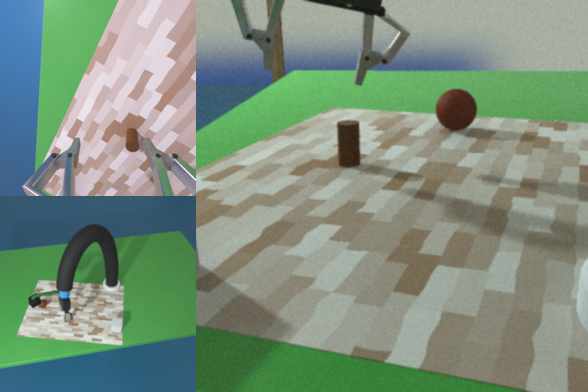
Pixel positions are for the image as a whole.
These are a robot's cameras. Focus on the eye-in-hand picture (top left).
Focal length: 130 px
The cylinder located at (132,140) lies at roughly 0.177 metres from the camera.
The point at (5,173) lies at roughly 1.349 metres from the camera.
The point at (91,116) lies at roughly 0.220 metres from the camera.
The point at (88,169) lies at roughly 0.256 metres from the camera.
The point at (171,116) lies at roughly 0.190 metres from the camera.
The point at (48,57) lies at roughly 0.208 metres from the camera.
